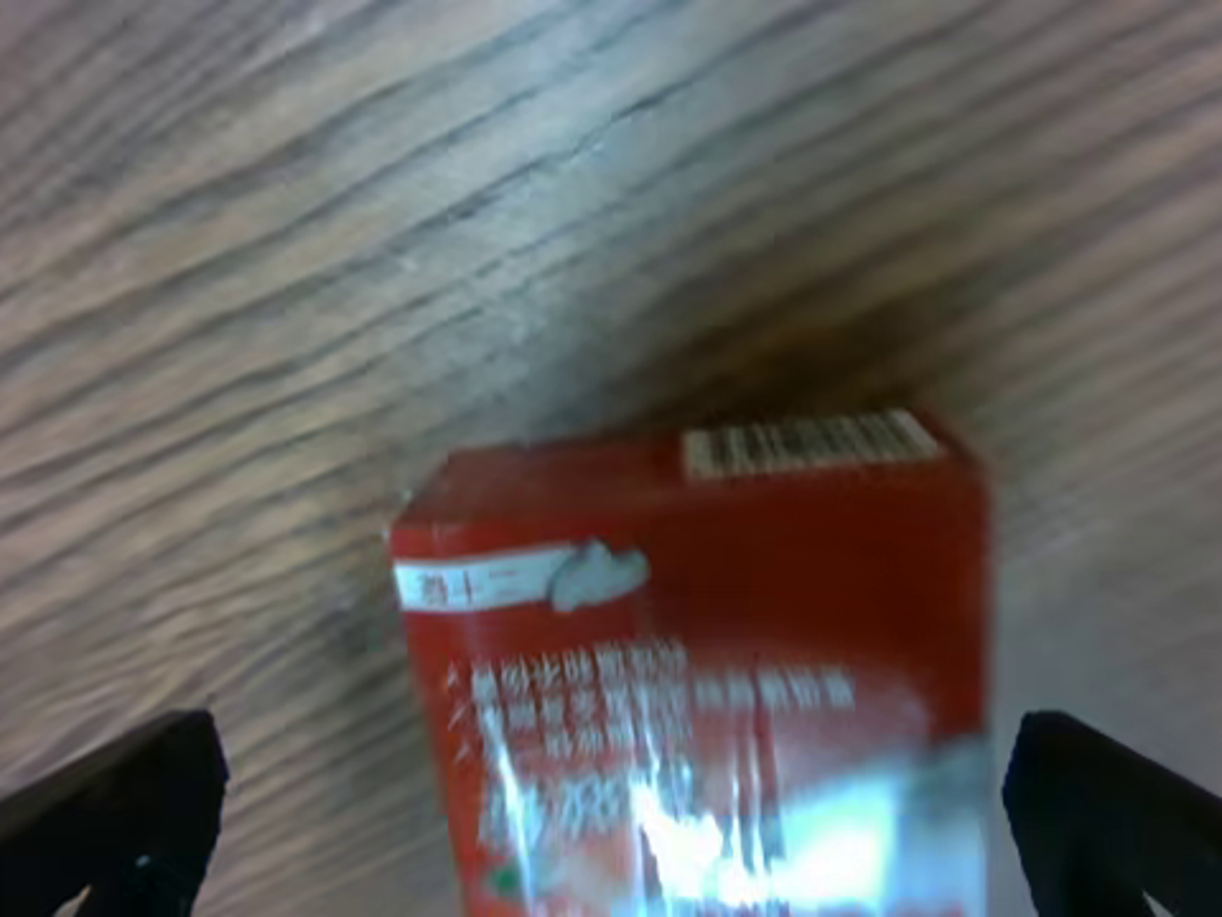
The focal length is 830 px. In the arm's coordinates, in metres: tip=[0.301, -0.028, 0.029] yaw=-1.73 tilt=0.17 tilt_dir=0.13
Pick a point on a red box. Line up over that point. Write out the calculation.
Red box: at (693, 597)
Spot straight below the gripper: (605, 722)
Gap right in the picture ≈ 0.011 m
Gap up in the picture ≈ 0.016 m
Picture right, in the arm's axes = (cos(yaw), sin(yaw)) = (cos(-1.73), sin(-1.73)) = (-0.159, -0.987)
Picture up, in the arm's axes = (-sin(yaw), cos(yaw)) = (0.987, -0.159)
Move = gap right * picture right + gap up * picture up = 0.011 * (-0.159, -0.987) + 0.016 * (0.987, -0.159) = (0.014, -0.013) m
New position = tip + move = (0.301, -0.028) + (0.014, -0.013) = (0.315, -0.041) m
Distance to move = sqrt(0.014^2 + (-0.013)^2) = 0.019 m
Lined up before the move (within 0.02 m)? 0.019 < 0.02, so yes
